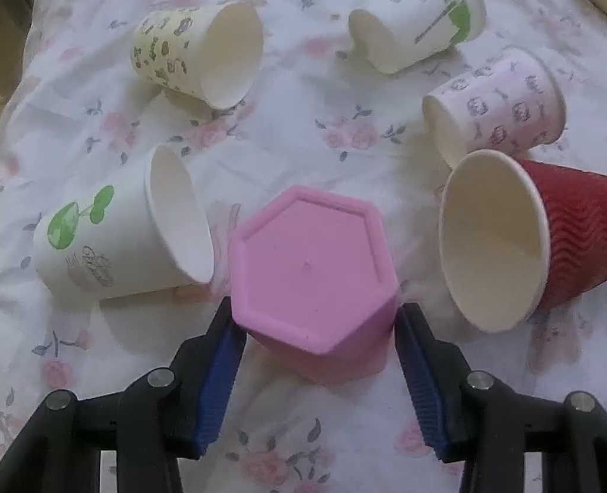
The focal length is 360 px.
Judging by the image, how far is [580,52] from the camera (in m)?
0.23

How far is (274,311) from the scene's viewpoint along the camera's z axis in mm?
94

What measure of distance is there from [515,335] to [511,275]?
0.177ft

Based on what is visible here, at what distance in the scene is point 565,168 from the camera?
14.2cm

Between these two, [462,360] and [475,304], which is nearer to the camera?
[462,360]

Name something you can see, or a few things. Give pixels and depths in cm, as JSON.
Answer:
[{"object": "red ribbed cup", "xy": [547, 241], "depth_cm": 11.3}, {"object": "pink hexagonal cup", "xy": [311, 275], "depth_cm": 9.6}, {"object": "floral bedsheet", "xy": [318, 458], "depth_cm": 16.3}]

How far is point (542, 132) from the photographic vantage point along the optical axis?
0.17m

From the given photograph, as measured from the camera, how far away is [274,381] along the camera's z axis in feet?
0.58

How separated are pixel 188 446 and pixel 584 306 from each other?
230 mm

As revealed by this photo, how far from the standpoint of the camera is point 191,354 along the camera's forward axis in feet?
0.29

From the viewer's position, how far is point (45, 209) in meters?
0.19

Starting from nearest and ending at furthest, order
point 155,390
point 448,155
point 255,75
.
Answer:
point 155,390 < point 448,155 < point 255,75

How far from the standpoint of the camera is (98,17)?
0.803 ft

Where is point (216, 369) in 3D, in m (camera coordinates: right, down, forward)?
(-0.022, 0.031, 0.085)

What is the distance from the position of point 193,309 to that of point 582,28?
42.4 cm

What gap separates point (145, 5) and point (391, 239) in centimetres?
29.3

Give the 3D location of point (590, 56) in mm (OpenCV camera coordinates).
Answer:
(273, -176, 229)

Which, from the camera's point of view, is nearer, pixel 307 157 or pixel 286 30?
pixel 307 157
